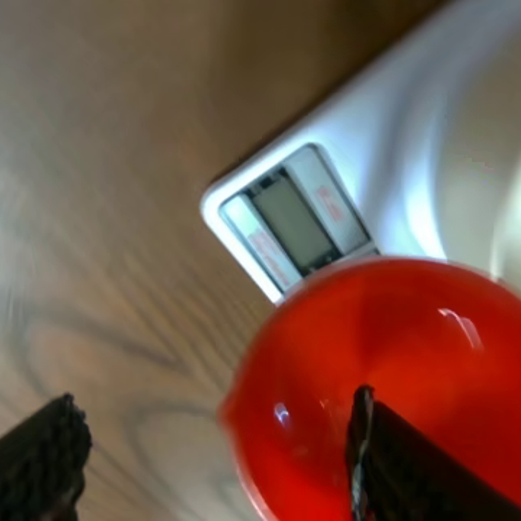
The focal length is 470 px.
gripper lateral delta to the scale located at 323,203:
right 51 millimetres
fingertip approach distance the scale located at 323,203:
149 millimetres
